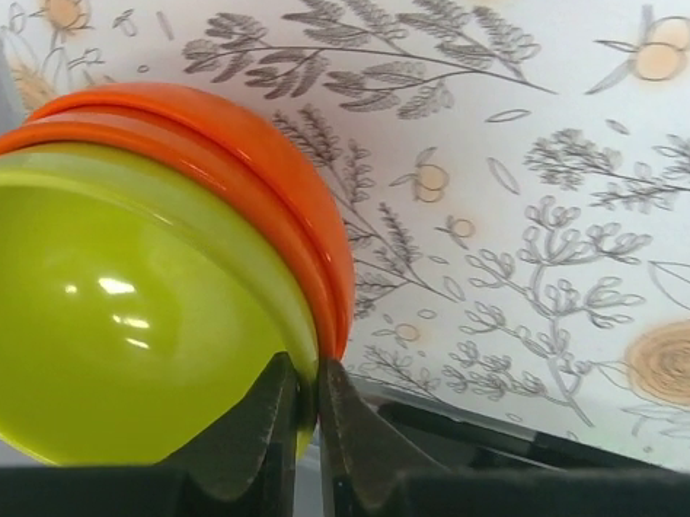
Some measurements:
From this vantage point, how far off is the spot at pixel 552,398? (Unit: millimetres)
222 mm.
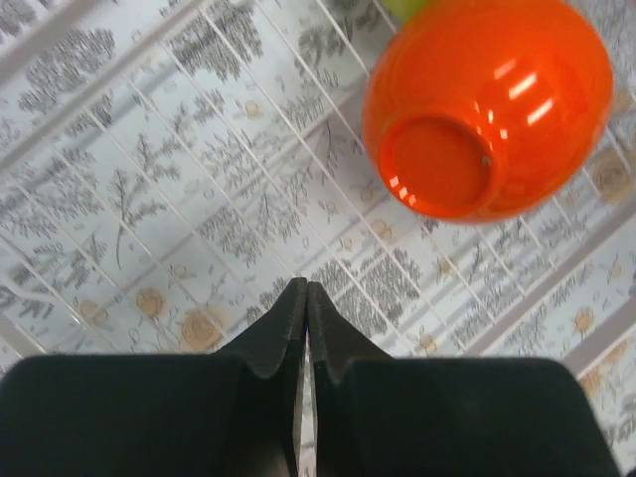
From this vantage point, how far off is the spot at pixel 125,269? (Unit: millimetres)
254 mm.
